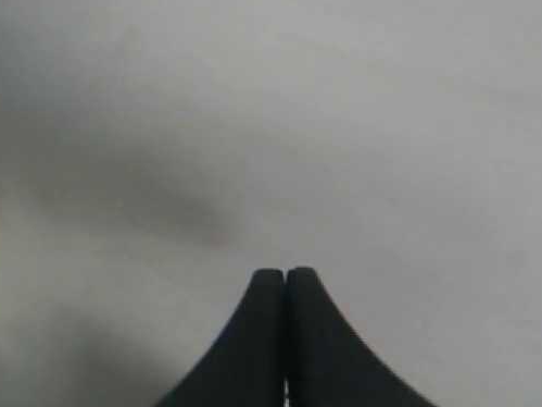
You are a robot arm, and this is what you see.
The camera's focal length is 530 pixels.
Which lies at the greater depth: the spot at pixel [217, 355] or the spot at pixel [88, 89]?
spot at pixel [88, 89]
Which lies at the greater depth: the spot at pixel [131, 1] or the spot at pixel [424, 127]?
spot at pixel [131, 1]
Which lies at the greater depth: the spot at pixel [248, 257] or the spot at pixel [17, 138]?
spot at pixel [17, 138]
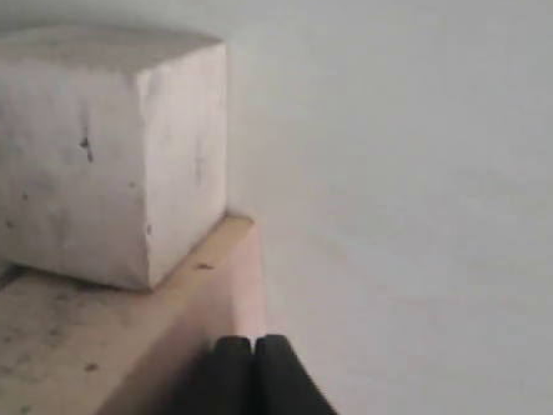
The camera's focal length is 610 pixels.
Which lies at the greater depth: the spot at pixel [91, 156] or the spot at pixel [316, 68]?
spot at pixel [316, 68]
Which lies at the greater depth: the spot at pixel [375, 288] or the spot at pixel [235, 389]?
spot at pixel [375, 288]
Which lies at the greater depth: the spot at pixel [36, 408] or the spot at pixel [33, 305]?
spot at pixel [33, 305]
